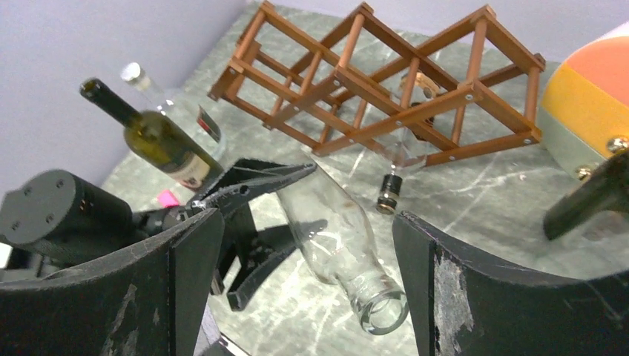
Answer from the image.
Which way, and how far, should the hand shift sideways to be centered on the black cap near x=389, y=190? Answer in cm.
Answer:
10.5 to the right
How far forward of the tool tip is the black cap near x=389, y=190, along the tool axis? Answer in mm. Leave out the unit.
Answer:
204
